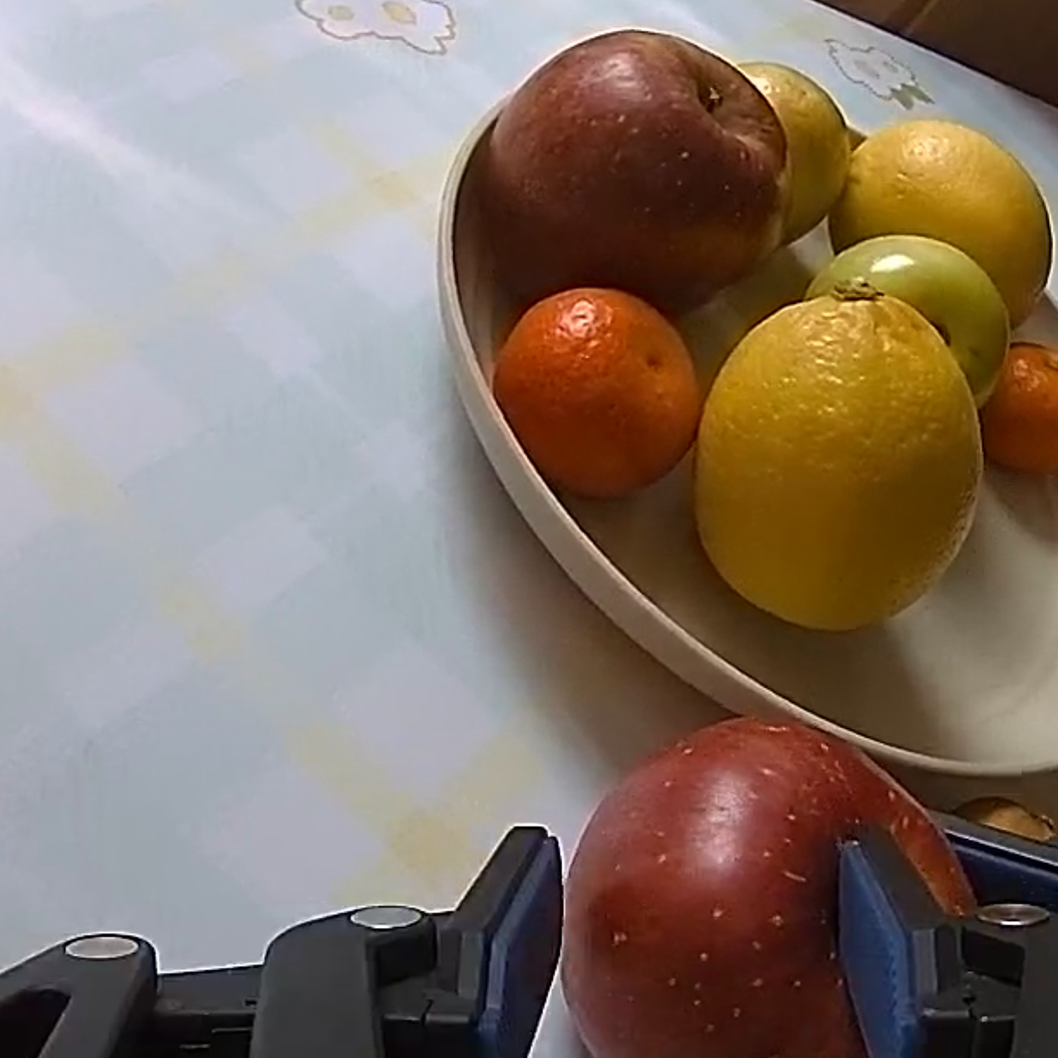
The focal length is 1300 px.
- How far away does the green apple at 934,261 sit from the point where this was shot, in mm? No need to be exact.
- about 275 mm
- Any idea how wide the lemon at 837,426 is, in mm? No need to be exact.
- about 52 mm
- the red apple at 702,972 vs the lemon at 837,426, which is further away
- the lemon
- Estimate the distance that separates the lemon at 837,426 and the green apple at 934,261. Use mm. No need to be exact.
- about 76 mm
